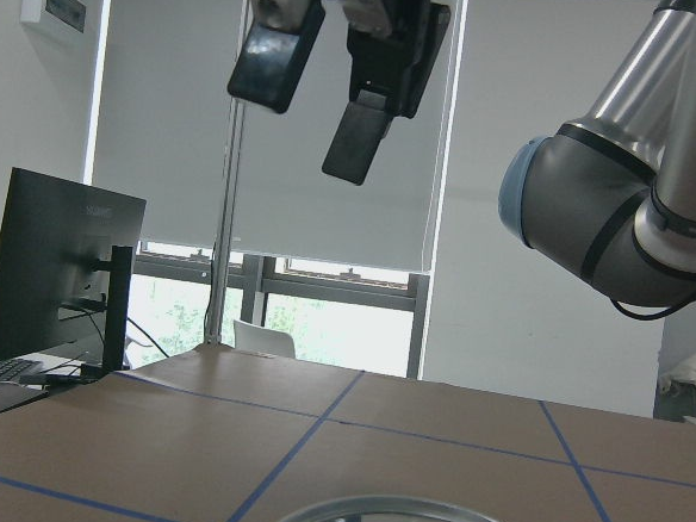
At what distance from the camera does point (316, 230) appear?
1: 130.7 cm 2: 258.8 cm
2

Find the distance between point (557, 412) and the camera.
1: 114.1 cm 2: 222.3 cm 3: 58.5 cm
1

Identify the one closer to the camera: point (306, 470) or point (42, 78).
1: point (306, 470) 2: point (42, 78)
1

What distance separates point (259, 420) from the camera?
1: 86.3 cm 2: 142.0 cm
1

